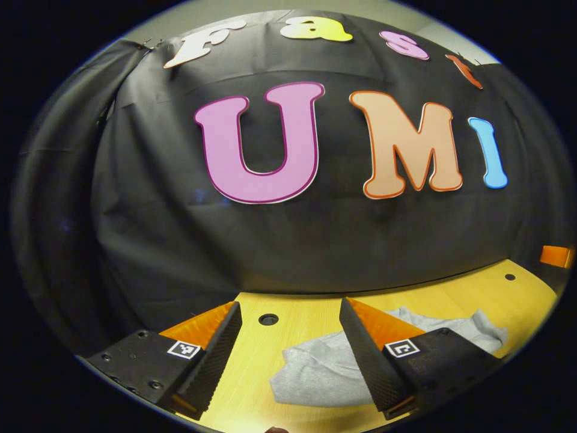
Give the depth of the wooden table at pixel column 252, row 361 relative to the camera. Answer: 11.3 inches.
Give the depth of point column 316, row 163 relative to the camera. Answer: 15.8 inches.
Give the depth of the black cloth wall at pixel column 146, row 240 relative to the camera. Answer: 17.8 inches.
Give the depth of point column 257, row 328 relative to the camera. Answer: 16.0 inches.
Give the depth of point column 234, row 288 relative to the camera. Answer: 20.7 inches.
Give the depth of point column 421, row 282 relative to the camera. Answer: 17.1 inches.
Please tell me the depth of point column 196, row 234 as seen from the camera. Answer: 18.3 inches.
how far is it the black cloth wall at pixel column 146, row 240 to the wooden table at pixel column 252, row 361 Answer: 18.1 inches.
